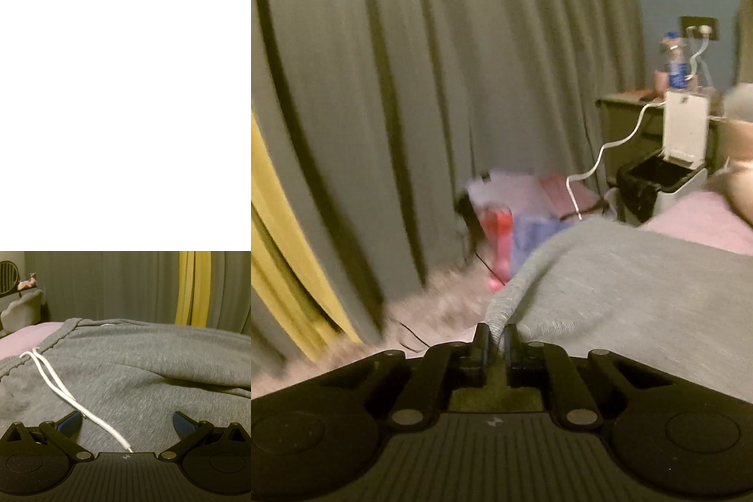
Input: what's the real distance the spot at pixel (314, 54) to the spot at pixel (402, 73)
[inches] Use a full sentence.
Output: The distance of the spot at pixel (314, 54) from the spot at pixel (402, 73) is about 10.5 inches.
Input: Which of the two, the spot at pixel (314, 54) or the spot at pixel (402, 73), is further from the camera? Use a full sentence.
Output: In this photo, of the spot at pixel (314, 54) and the spot at pixel (402, 73), the more distant one is the spot at pixel (402, 73).
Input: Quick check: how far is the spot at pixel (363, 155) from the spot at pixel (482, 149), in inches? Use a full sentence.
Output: The spot at pixel (363, 155) and the spot at pixel (482, 149) sit about 15.3 inches from each other.
